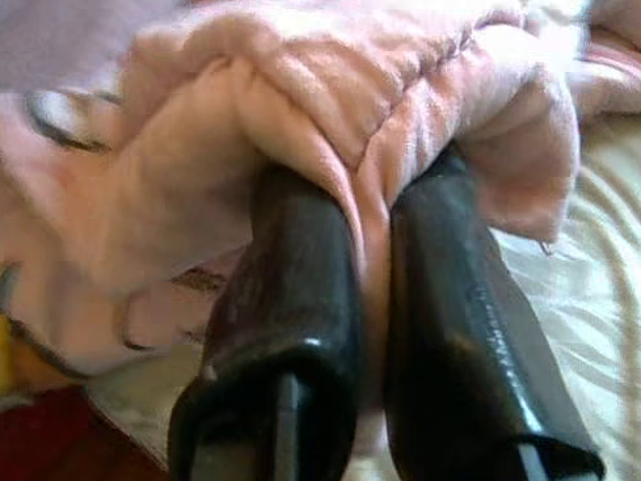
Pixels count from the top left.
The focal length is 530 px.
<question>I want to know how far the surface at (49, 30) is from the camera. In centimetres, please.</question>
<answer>36 centimetres.</answer>
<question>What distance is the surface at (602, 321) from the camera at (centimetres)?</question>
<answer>33 centimetres.</answer>
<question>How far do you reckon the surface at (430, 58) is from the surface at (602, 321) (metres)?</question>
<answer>0.31 metres.</answer>
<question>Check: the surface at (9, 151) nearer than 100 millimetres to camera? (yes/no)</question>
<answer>No.</answer>
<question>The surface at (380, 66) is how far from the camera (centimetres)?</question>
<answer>7 centimetres.</answer>
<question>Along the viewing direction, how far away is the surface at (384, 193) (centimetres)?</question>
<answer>7 centimetres.</answer>
